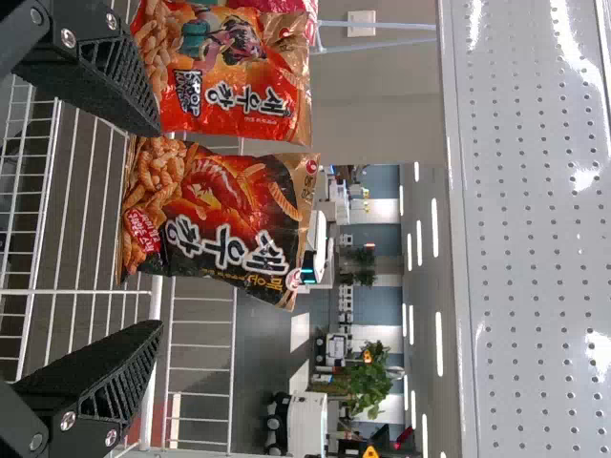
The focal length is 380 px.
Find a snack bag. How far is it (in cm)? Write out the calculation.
Pixel: (225, 218)
Edges: (123, 204), (307, 233)
Size in the image = √((307 - 123)² + (233 - 204)²) = 186 px
Physical size ≈ 19.2 cm
Depth = focal length · physical size / size in the image = 380 · 19.2 / 186 = 39.2 cm
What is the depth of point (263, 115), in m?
0.432
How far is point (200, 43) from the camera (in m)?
0.393
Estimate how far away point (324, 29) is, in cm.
166.5
